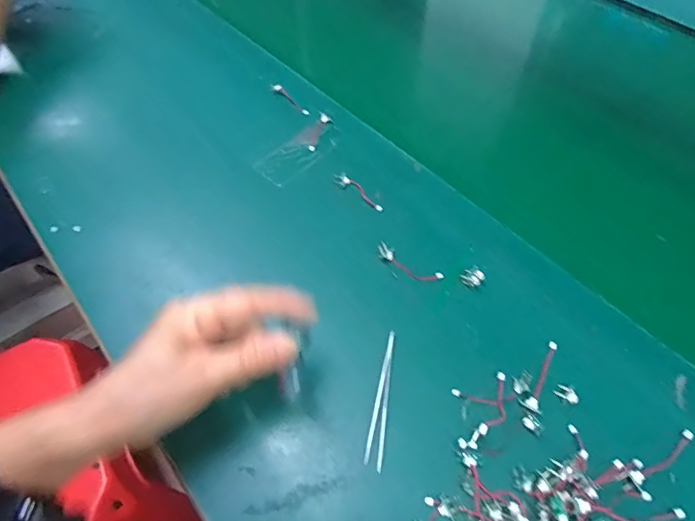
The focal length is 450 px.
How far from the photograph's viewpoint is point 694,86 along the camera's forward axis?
81.4 centimetres

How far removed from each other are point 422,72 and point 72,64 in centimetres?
125.4

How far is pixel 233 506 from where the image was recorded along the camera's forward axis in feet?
1.010

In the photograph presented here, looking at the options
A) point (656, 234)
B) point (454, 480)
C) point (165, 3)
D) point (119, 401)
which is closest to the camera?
point (119, 401)

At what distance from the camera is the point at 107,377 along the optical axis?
0.273 m

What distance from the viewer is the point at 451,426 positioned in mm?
327

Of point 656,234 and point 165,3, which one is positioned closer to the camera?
point 165,3

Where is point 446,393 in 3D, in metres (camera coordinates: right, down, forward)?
(0.076, 0.102, 0.344)

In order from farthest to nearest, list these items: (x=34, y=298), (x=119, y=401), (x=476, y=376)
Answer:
(x=34, y=298) > (x=476, y=376) > (x=119, y=401)

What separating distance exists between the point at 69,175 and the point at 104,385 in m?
0.563

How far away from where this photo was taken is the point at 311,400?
35.1 centimetres

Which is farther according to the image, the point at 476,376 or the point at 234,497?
the point at 476,376

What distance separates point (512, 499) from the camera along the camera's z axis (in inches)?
11.73

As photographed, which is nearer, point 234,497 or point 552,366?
point 234,497

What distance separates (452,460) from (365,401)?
73 mm

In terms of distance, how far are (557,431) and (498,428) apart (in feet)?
0.139

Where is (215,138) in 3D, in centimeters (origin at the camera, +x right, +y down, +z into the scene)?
(-23.2, -21.5, 80.7)

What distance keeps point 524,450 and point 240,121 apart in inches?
27.42

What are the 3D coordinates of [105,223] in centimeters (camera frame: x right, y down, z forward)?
(-41.5, -6.3, 78.8)

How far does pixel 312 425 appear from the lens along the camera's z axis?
338 mm

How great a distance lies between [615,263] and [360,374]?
2.586 ft

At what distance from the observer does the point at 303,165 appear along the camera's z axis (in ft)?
1.617

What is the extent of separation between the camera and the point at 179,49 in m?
0.689
